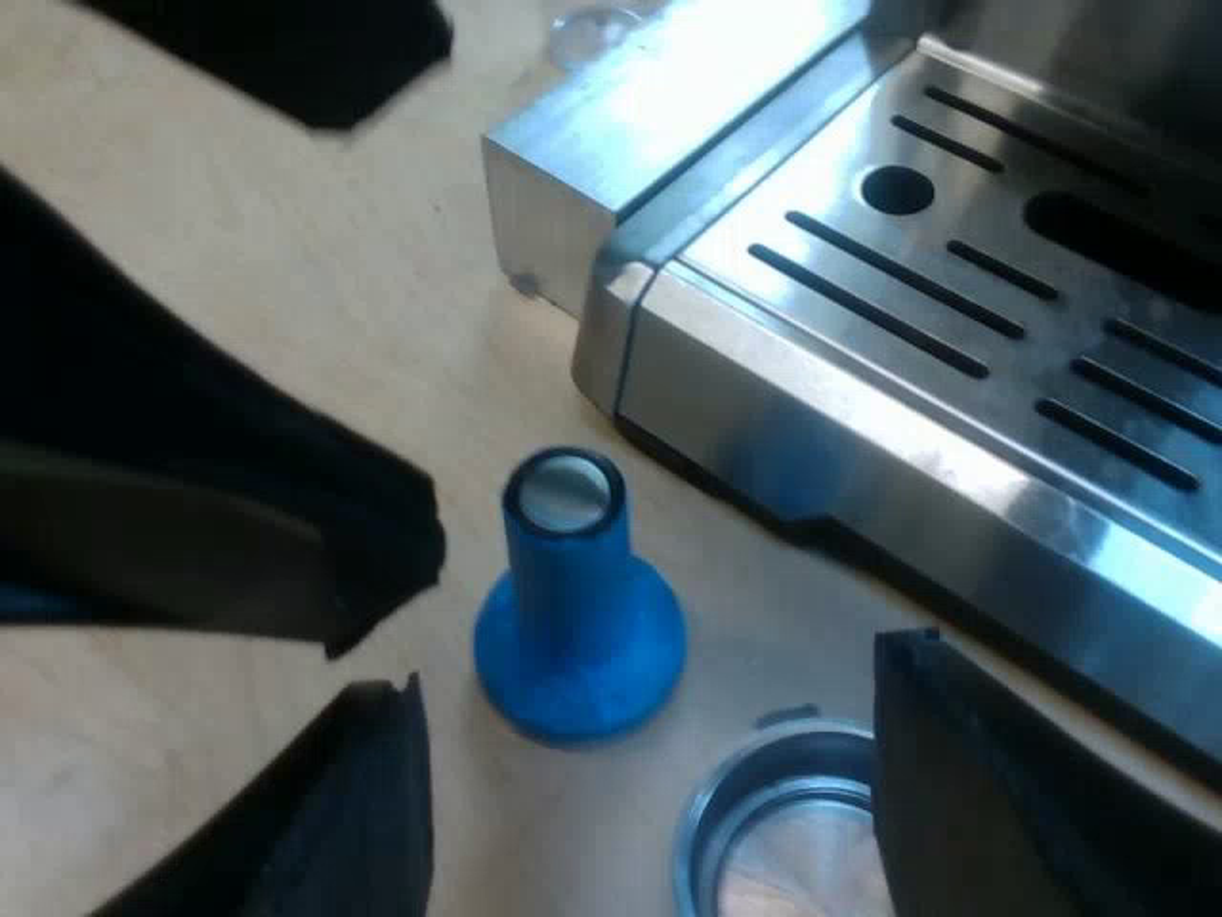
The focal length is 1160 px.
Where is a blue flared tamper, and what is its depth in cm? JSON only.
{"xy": [573, 612], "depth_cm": 24.1}
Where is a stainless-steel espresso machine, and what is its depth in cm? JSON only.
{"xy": [915, 287], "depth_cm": 27.9}
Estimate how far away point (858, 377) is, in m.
0.26
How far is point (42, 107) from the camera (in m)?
0.42
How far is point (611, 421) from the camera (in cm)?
32.8
